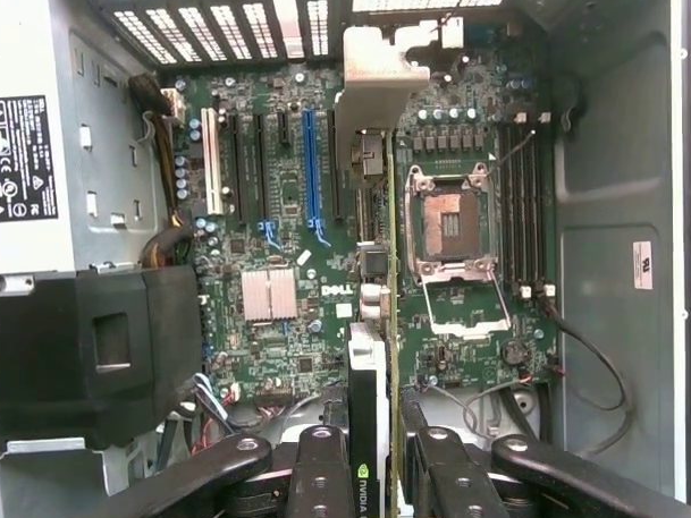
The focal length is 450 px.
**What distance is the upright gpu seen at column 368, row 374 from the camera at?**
5.0 inches

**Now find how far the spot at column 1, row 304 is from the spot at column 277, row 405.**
8.7 inches

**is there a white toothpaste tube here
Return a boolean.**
False

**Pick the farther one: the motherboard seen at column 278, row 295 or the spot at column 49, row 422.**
The motherboard seen at column 278, row 295

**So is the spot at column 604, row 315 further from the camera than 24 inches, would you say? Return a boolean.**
False

